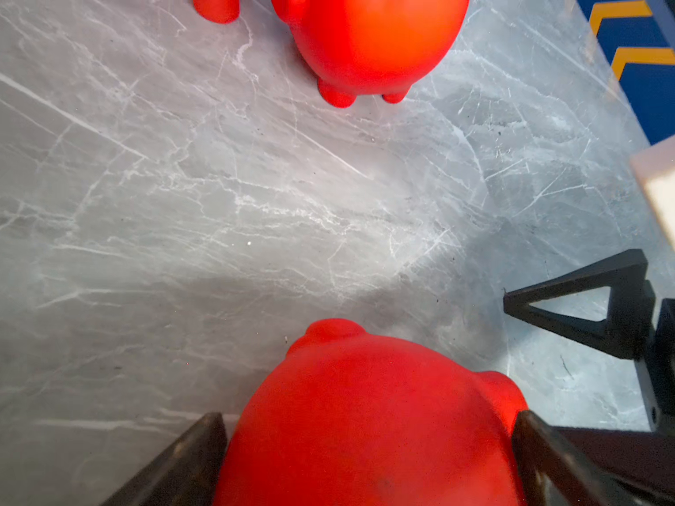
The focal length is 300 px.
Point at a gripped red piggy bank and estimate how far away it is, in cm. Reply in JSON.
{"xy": [369, 440], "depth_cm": 7.1}
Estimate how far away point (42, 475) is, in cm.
11.0
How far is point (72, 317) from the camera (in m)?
0.125
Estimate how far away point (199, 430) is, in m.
0.082
